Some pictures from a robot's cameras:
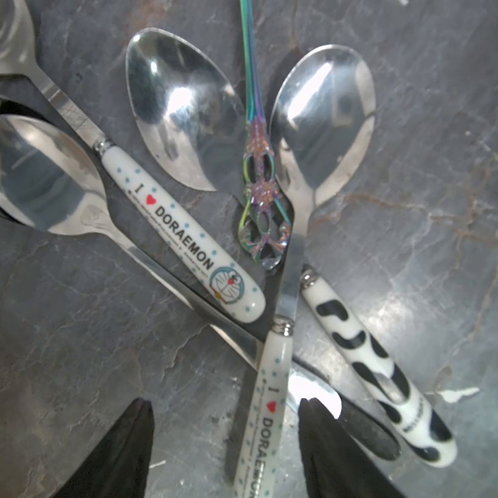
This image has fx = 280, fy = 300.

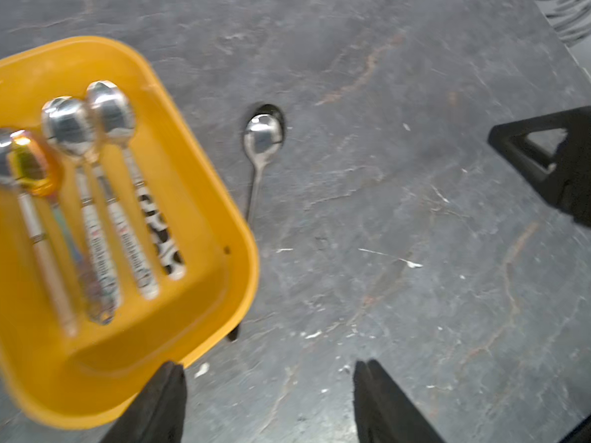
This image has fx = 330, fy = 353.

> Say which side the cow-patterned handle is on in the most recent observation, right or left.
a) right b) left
b)
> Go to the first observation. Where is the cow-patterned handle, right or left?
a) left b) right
b)
